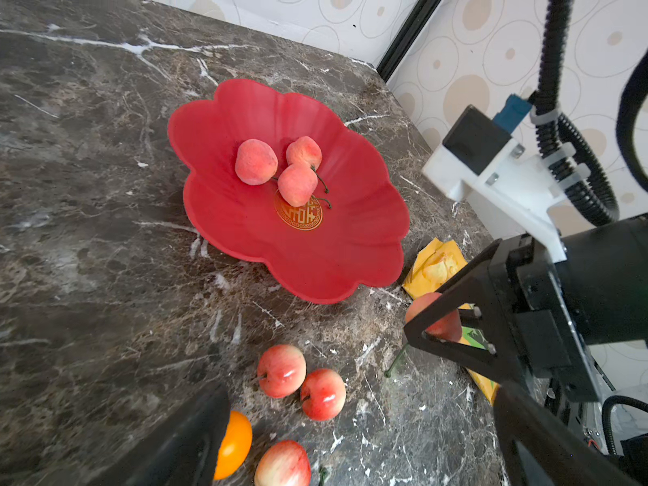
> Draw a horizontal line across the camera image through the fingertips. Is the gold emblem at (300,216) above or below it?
above
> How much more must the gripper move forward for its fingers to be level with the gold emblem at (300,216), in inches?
9.0 in
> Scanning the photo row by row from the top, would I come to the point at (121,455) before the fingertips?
no
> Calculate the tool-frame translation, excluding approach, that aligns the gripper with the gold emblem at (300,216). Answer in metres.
left by 0.069 m / down by 0.029 m
